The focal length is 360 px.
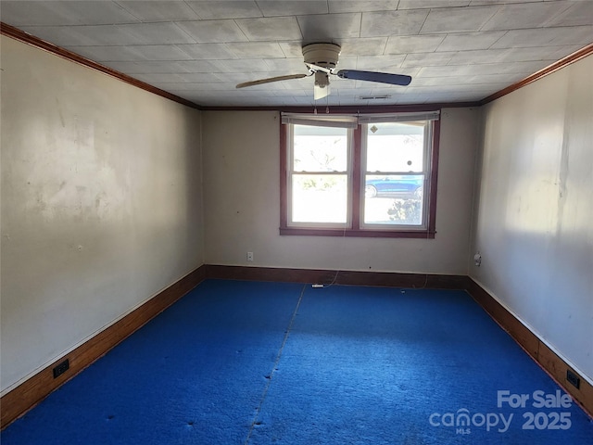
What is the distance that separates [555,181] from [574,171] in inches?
9.2

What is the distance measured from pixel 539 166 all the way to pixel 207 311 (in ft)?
11.0

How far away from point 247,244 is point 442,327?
8.46 feet

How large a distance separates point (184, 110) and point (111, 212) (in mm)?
1781

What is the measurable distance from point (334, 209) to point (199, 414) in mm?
3024

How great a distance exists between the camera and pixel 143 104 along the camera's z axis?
11.0 feet

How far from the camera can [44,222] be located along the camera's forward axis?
2301 mm

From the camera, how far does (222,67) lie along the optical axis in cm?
274

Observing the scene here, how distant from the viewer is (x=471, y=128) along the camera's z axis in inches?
167

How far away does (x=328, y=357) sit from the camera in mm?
2865

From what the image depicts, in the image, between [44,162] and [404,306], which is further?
[404,306]

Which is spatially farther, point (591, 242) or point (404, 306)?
point (404, 306)

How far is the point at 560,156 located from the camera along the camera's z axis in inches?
102

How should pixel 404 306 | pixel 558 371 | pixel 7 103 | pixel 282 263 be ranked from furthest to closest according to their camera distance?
pixel 282 263 > pixel 404 306 > pixel 558 371 > pixel 7 103

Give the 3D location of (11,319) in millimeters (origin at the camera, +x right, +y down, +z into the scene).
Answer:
(-1676, 570, 2096)

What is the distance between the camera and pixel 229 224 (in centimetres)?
480

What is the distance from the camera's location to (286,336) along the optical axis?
3209 millimetres

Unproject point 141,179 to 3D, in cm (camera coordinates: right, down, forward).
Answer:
(-147, -41, 338)

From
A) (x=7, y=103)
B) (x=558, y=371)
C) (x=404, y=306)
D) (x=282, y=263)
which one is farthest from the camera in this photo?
(x=282, y=263)

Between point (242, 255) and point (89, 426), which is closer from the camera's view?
point (89, 426)

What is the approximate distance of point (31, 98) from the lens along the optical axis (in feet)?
7.16

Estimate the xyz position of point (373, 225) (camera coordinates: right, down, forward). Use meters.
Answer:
(1.00, 0.04, 4.60)

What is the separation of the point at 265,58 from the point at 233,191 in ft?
7.89
